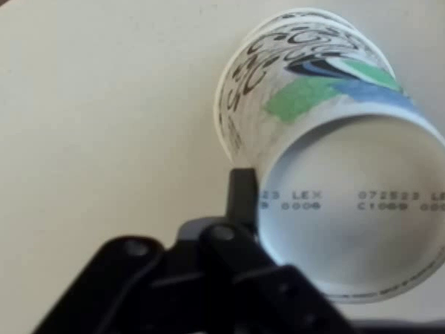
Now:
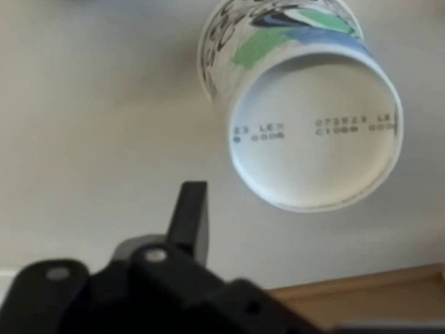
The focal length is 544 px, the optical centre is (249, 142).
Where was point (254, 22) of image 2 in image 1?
moved
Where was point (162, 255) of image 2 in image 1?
on the gripper
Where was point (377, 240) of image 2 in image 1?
out of view
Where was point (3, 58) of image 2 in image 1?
hidden
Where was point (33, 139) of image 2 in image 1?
out of view
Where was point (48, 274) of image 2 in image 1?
on the gripper
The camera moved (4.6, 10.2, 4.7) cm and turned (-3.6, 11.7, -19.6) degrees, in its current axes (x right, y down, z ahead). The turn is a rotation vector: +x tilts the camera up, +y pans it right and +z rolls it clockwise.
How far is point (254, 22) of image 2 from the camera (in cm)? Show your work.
Match in image 1: it moved, so can't triangulate
Estimated depth: about 21.3 cm
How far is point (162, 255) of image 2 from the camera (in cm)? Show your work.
Match in image 1: it moves with the camera, so can't triangulate
Estimated depth: about 11.4 cm
